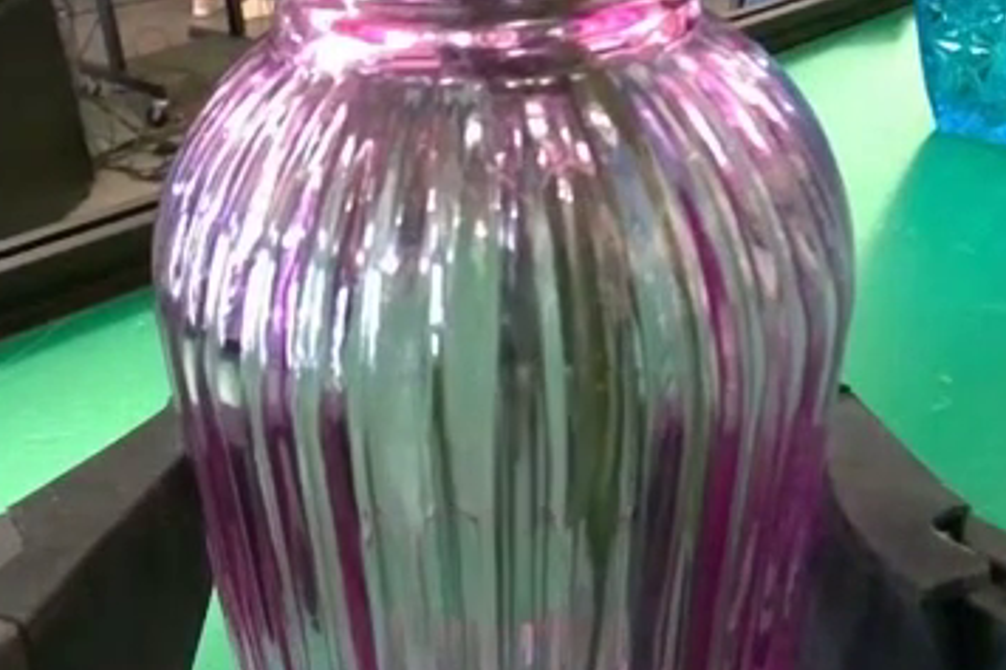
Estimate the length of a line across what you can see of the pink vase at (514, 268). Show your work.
True size ≈ 6.0 cm
Edge pixels: (154, 268), (854, 268)
Size in the image = 854 − 154 = 700 px
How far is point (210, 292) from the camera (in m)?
0.075
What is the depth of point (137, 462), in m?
0.085
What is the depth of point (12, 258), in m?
0.263
